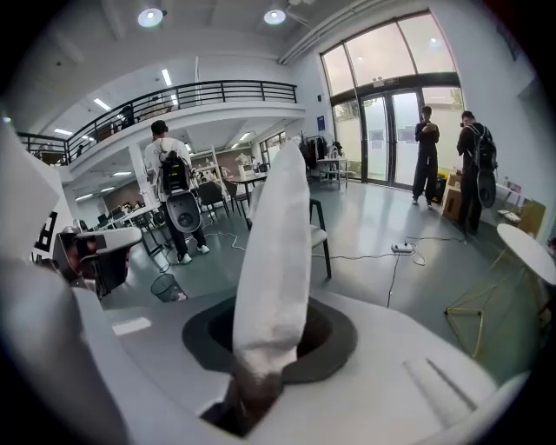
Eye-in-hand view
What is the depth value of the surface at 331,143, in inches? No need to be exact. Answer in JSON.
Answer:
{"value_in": 137}
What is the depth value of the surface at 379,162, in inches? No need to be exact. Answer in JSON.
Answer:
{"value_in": 109}
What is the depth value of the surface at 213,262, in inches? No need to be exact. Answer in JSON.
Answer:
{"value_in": 55}
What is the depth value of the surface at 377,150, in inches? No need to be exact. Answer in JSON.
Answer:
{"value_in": 105}
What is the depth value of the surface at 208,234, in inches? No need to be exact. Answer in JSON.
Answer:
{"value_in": 83}
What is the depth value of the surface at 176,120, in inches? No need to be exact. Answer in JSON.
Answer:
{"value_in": 94}
